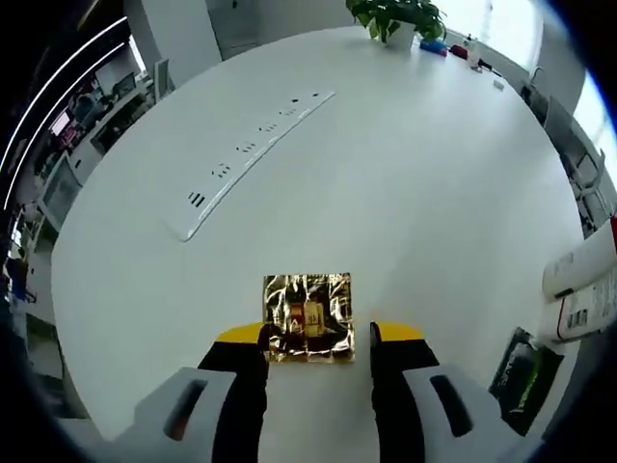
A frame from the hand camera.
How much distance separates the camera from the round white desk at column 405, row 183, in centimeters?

17.6 centimeters.

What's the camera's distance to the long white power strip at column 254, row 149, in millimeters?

219 millimeters.

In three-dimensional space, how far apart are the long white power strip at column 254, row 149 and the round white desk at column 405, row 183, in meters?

0.170 meters.

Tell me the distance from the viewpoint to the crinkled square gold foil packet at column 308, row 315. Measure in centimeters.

11.8 centimeters.

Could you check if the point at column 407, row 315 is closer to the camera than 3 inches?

No.

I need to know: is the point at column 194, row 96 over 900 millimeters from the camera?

No.

